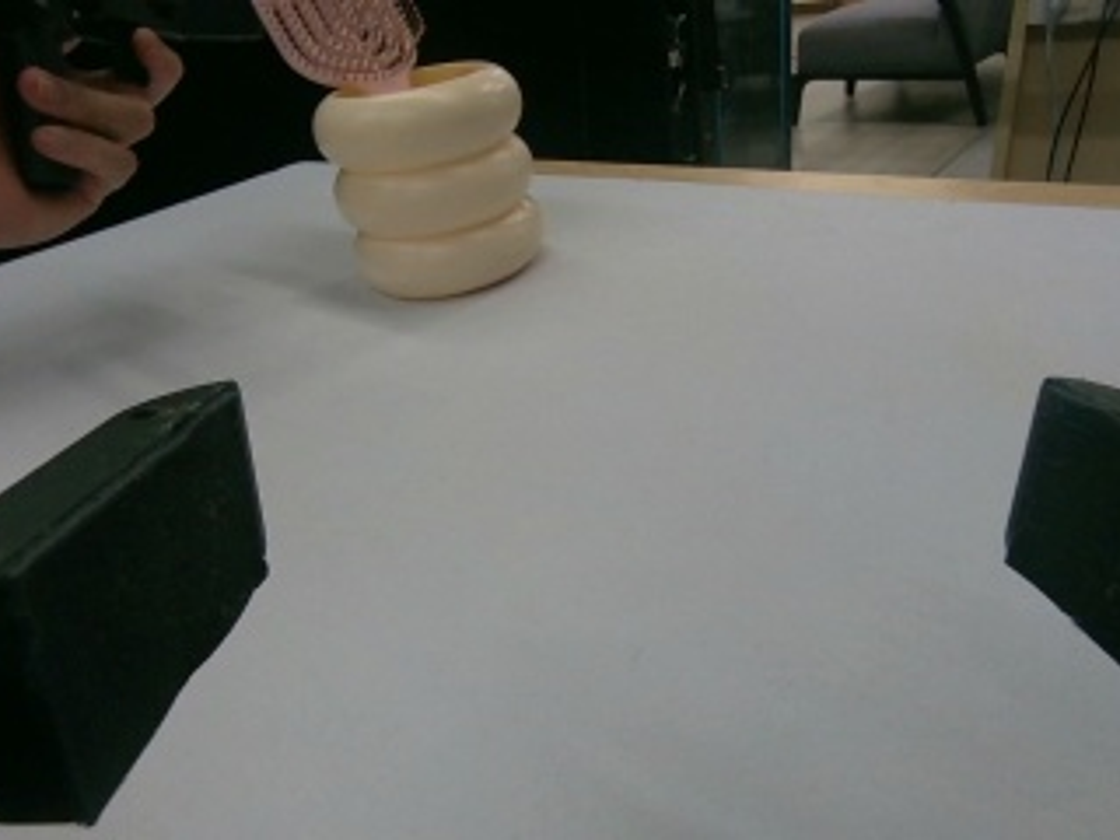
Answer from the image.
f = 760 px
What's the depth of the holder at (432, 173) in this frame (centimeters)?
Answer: I'd estimate 35.6 cm.
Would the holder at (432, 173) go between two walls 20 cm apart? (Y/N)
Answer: Y
